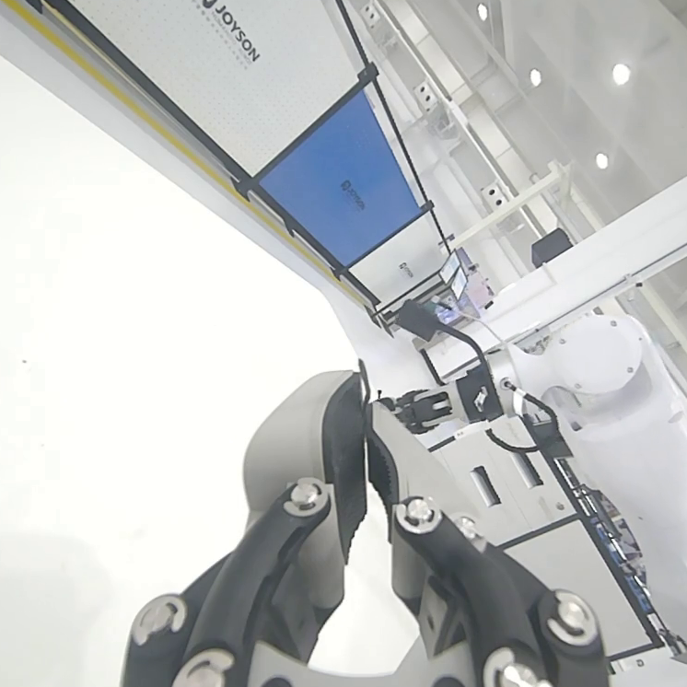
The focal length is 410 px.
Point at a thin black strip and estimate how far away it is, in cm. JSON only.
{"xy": [366, 74], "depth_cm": 213.6}
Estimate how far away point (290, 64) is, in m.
1.951
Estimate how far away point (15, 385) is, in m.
0.211
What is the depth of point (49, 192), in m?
0.300
